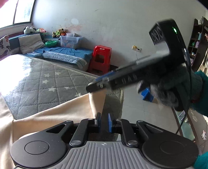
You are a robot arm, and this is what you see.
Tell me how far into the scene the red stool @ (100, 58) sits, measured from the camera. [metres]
1.671 m
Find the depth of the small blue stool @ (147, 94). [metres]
1.450 m
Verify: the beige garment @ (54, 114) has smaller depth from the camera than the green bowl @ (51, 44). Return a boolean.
True
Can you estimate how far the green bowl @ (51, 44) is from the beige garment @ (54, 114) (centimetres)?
195.7 cm
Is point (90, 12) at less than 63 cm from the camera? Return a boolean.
False
